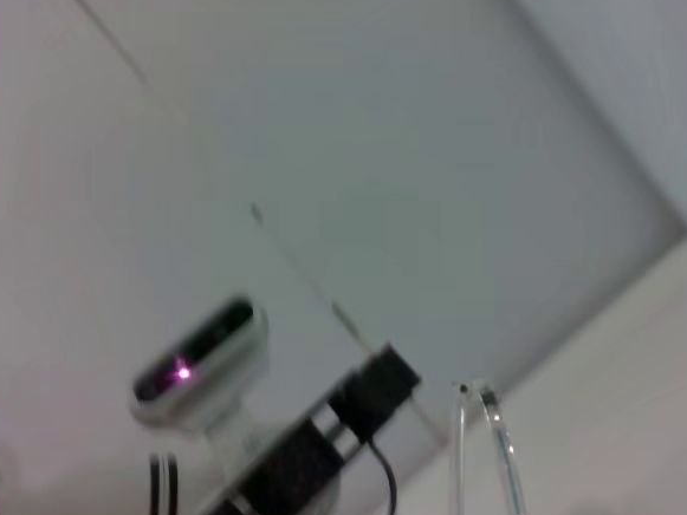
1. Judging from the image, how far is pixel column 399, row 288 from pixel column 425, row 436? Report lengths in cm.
Approximately 16.6 centimetres.
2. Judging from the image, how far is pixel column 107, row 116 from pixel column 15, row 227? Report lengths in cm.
Approximately 13.5 centimetres.
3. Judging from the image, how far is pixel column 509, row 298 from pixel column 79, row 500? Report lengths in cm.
Approximately 48.7 centimetres.
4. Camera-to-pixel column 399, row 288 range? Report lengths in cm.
It's roughly 75.0 centimetres from the lens.
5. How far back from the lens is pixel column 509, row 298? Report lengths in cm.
Its depth is about 77.3 centimetres.
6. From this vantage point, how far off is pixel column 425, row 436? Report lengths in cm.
Pixel column 425, row 436 sits about 77.6 centimetres away.
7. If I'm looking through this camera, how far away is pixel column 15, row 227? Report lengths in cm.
Estimated at 68.0 centimetres.
